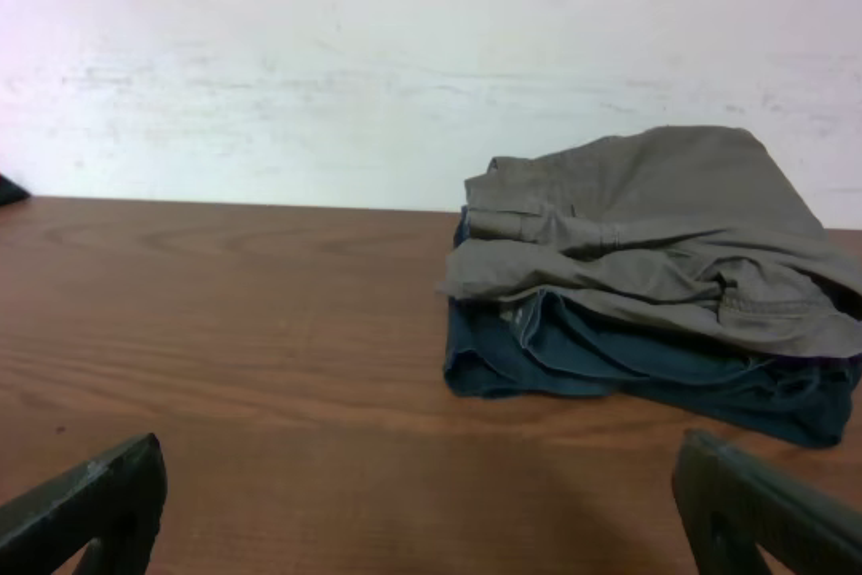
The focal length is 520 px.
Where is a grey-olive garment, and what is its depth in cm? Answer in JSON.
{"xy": [655, 222], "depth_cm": 32.4}
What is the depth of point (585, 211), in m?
0.452
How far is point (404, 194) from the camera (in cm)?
61.1
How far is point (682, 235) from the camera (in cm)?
31.3
